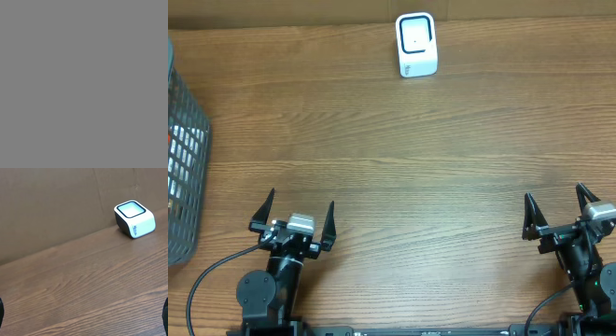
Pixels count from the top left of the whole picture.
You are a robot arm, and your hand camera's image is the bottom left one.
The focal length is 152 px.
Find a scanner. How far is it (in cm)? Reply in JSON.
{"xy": [134, 218], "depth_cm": 47.3}
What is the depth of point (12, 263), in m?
0.61
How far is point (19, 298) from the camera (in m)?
0.41
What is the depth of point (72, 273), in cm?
43.4
